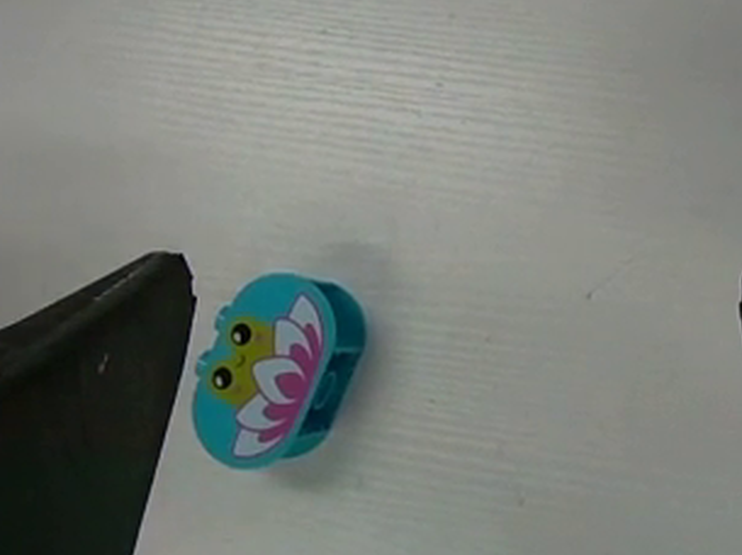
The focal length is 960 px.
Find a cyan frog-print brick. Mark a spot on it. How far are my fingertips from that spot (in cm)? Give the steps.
Where the fingertips would meet: at (461, 276), depth ≈ 14.9 cm
Cyan frog-print brick: at (276, 373), depth ≈ 30.0 cm
Ahead = object depth - fingertip depth = 30.0 - 14.9 = 15.1 cm
Right of the fingertips ≈ -5.8 cm
Down from the fingertips ≈ 5.2 cm
Straight-line distance = √(ahead² + right² + down²) = √(15.1² + (-5.8)² + 5.2²) = 17.0 cm
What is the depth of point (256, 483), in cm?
32.6
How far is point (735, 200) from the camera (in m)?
0.310
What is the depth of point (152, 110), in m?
0.363
